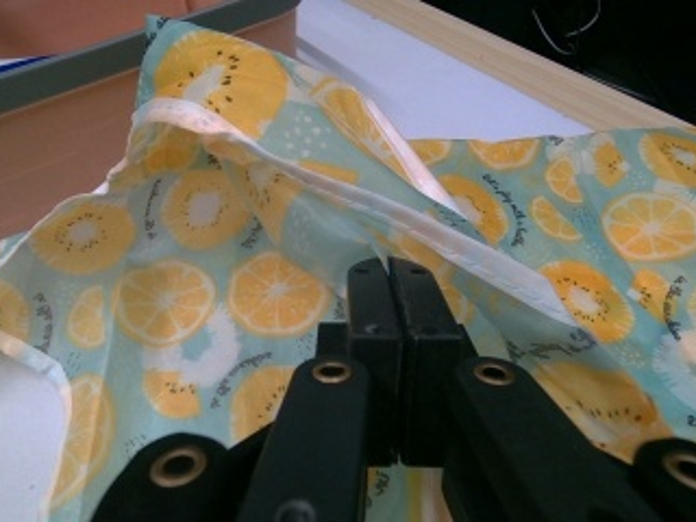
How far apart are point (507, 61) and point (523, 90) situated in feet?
0.136

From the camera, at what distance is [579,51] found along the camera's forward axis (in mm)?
1531

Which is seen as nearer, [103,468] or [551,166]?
[103,468]

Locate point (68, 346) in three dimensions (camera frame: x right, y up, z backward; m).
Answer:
(-0.127, -0.039, -0.211)

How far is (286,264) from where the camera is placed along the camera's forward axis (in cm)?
24.7

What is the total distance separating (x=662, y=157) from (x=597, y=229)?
0.069 meters

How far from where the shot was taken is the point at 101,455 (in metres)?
0.184

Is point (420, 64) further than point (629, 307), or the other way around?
point (420, 64)

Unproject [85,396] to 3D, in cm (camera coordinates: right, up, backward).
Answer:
(-11.2, -5.8, -19.8)

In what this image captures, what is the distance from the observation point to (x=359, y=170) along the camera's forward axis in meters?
0.131

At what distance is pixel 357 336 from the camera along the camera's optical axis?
2.98 inches

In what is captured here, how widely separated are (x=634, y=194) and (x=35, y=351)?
0.322 m

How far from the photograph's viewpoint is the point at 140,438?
0.625ft

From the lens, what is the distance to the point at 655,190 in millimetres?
273

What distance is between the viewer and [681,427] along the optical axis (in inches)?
7.67

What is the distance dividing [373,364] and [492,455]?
0.025 meters

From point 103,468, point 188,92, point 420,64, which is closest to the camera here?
point 188,92
